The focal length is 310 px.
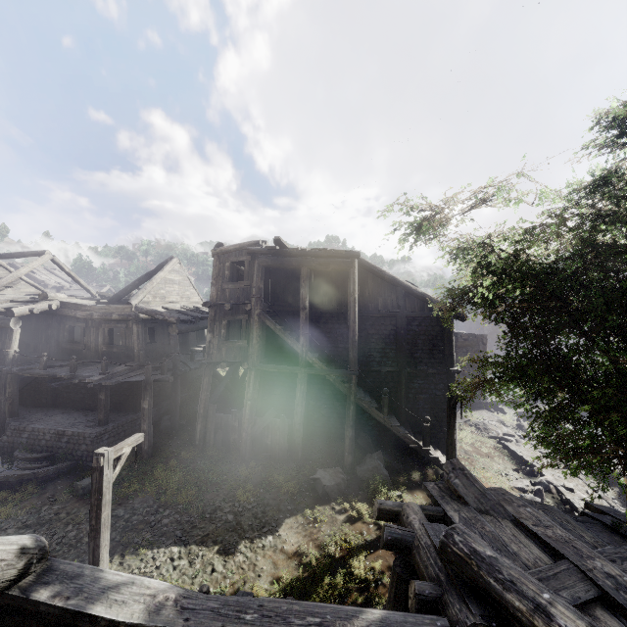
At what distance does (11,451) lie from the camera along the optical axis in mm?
13797

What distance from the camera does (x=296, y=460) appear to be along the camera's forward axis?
14.2 metres

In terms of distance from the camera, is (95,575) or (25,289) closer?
(95,575)

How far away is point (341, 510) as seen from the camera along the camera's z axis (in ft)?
38.4

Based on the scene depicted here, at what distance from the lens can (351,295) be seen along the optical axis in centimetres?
1452

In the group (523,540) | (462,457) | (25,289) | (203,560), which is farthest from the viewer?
(25,289)

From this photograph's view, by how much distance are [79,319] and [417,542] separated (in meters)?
19.2

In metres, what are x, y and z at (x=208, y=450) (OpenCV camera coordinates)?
(-4.91, 6.37, 14.60)

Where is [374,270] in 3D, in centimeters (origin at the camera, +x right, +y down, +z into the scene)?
(323, -225, 1653)

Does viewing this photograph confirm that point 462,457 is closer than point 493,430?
Yes

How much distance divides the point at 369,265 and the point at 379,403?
718cm

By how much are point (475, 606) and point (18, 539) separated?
4.32 m

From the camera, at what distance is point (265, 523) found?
11.0 meters

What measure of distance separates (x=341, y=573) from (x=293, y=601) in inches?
309

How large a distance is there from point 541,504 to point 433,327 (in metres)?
11.5

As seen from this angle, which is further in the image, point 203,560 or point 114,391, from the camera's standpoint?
point 114,391

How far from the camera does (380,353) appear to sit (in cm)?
1645

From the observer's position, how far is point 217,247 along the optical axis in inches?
609

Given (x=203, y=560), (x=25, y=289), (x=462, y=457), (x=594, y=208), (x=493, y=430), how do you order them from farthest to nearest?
1. (x=25, y=289)
2. (x=493, y=430)
3. (x=462, y=457)
4. (x=203, y=560)
5. (x=594, y=208)

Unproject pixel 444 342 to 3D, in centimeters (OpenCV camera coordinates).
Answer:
(675, 149, 1617)

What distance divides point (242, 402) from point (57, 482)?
9.23 meters

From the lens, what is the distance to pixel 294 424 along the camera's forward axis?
47.2 feet

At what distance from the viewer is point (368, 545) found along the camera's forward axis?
1038cm
